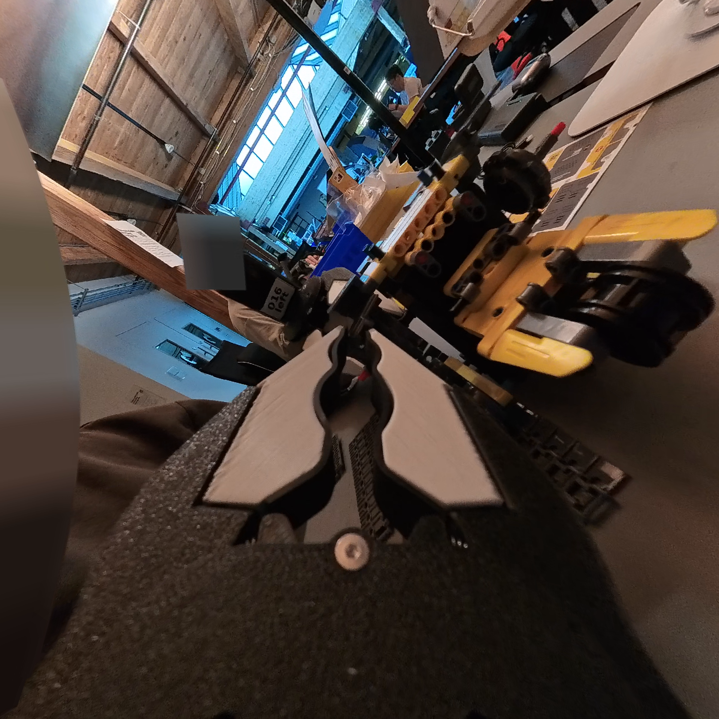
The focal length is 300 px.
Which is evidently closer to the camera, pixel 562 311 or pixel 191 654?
pixel 191 654

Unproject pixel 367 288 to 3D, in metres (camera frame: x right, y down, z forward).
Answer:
(0.004, -0.038, 0.162)

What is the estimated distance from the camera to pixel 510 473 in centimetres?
6.9

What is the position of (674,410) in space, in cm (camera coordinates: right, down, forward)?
(13.1, 2.1, 12.5)

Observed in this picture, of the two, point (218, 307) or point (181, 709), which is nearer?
point (181, 709)

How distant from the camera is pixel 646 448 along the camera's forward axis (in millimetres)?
126

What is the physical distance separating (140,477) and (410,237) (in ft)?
1.197

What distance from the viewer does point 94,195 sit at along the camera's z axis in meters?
3.760

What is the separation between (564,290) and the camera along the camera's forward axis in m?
0.119

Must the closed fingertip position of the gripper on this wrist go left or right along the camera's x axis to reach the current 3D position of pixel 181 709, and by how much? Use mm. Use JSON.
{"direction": "left", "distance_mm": 22}

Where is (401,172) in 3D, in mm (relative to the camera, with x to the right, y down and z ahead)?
(123, -552, 891)

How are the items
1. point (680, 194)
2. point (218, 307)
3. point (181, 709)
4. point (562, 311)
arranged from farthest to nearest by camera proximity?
point (218, 307)
point (680, 194)
point (562, 311)
point (181, 709)

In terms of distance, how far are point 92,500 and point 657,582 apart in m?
0.408

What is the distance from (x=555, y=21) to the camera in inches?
71.52

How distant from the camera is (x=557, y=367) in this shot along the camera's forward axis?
97mm

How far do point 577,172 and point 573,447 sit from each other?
25.6cm

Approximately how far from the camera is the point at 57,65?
179.3 cm

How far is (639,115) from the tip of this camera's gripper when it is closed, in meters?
0.299

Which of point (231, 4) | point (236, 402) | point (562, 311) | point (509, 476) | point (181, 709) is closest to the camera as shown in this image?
point (181, 709)

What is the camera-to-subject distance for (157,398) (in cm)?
381.8

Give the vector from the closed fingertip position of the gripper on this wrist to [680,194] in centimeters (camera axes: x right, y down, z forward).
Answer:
(18.6, -8.1, 2.2)

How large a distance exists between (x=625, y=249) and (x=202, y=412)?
0.482 meters

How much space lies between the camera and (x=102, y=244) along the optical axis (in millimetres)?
1781

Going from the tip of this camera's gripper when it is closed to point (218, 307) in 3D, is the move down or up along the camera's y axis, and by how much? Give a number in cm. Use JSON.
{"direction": "up", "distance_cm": 31.7}

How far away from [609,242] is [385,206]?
899mm

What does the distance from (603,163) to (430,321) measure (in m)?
0.223
